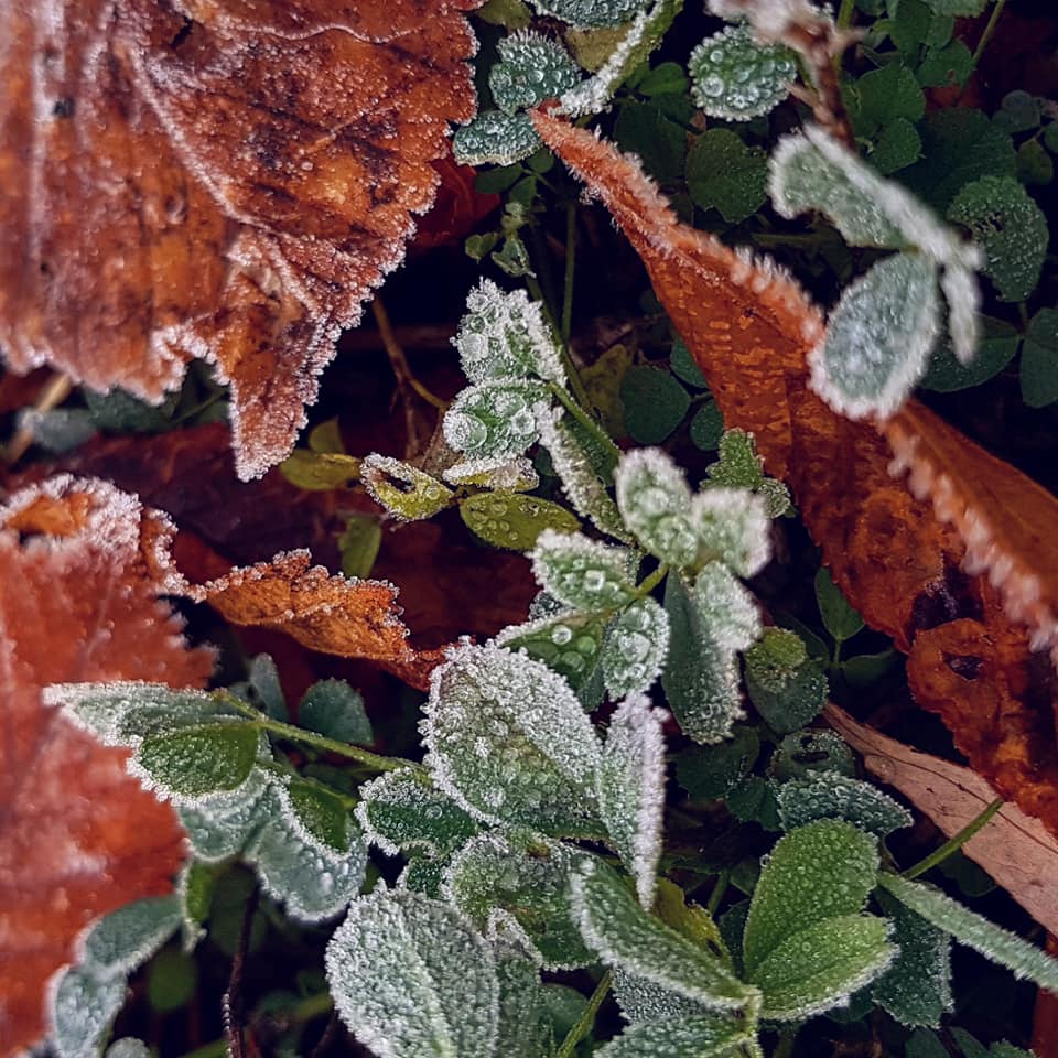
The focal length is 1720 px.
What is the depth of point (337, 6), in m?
0.134
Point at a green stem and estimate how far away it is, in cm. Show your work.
Pixel: (316, 738)
Opposite edges: (217, 697), (422, 769)
Span in the image = sqrt((422 - 217)^2 + (769 - 697)^2) = 217 px
Real span: about 1.6 cm
Depth = focal length * real span / span in the image = 1720 * 1.6 / 217 = 12.7 cm
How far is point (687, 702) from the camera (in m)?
0.118
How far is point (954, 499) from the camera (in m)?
0.114
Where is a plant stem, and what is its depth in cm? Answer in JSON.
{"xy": [953, 842], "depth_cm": 12.5}
